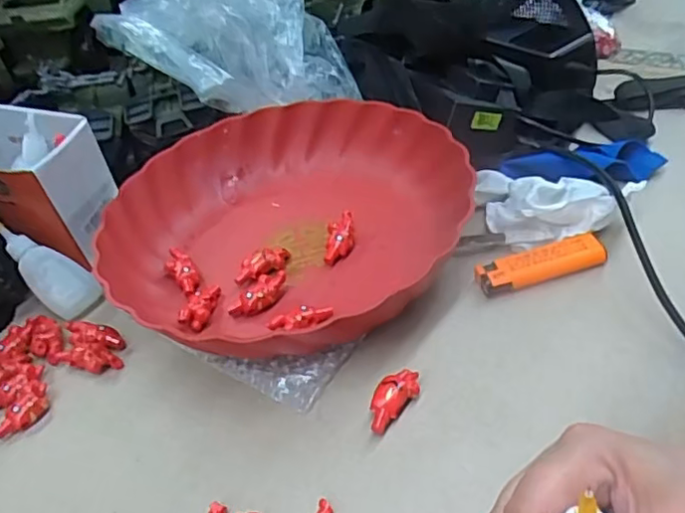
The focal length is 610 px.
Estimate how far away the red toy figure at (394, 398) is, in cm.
32.9
